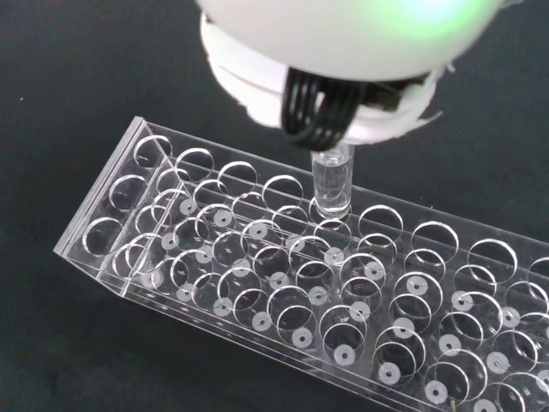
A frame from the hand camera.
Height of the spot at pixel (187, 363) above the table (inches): 0
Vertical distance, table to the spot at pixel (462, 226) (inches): 3
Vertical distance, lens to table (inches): 11
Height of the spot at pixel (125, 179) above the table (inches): 3
